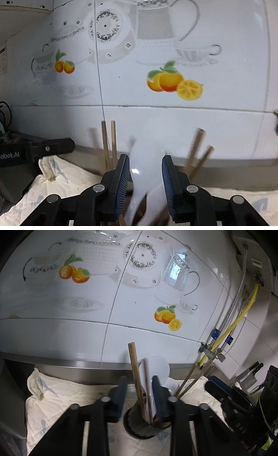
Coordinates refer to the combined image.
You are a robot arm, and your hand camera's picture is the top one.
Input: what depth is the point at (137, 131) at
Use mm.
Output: 318
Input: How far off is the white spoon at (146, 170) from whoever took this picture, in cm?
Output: 22.9
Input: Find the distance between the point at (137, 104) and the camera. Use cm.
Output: 29.8
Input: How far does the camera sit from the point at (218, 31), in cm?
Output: 20.8
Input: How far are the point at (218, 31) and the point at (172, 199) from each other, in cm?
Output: 25.8
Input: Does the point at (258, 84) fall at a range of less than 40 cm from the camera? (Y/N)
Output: Y
